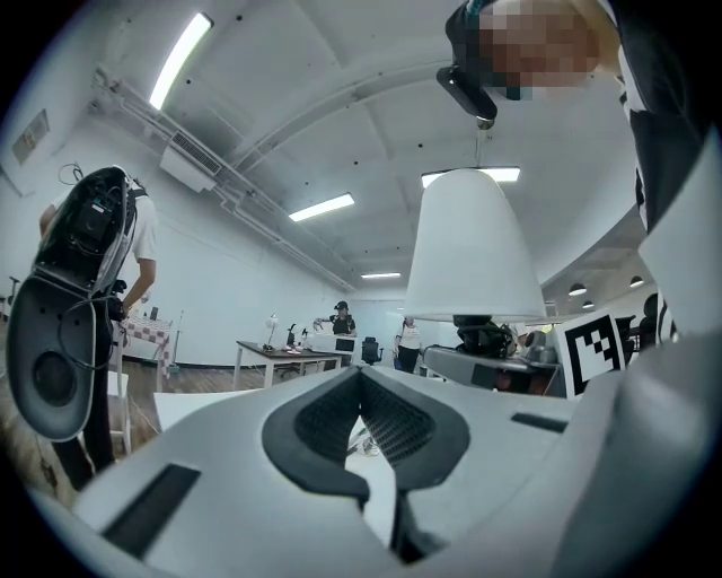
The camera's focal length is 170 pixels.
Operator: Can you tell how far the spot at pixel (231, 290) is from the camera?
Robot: 9.2 feet
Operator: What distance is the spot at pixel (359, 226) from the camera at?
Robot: 13.5 feet
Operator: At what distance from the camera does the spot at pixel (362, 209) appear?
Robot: 11.5 feet
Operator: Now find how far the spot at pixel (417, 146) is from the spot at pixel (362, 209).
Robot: 5.8 feet
